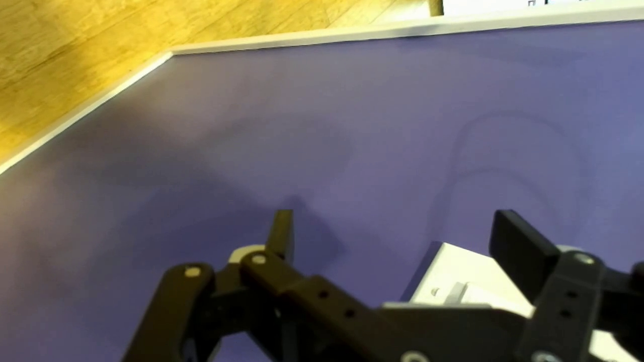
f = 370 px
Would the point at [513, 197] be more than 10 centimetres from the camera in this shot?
Yes.

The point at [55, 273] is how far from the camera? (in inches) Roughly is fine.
Roughly 17 inches from the viewpoint.

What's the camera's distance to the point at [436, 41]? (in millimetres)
Somewhere near 553 millimetres.

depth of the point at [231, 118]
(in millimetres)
Around 603 millimetres.

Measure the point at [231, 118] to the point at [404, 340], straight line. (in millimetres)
Around 572 millimetres, point to point.

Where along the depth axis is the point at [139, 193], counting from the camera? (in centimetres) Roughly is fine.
52 centimetres from the camera.

